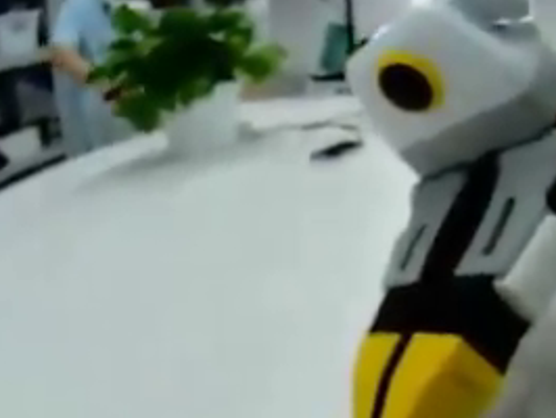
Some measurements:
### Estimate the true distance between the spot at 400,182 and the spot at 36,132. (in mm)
Roughly 2451 millimeters in a straight line.

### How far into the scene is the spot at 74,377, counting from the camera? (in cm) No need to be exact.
Its depth is about 22 centimeters.

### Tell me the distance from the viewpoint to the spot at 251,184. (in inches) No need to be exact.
Roughly 22 inches.

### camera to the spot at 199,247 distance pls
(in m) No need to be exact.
Its depth is about 0.38 meters.

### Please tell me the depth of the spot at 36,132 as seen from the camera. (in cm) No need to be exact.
It's roughly 233 centimeters from the lens.

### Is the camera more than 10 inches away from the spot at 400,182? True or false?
true

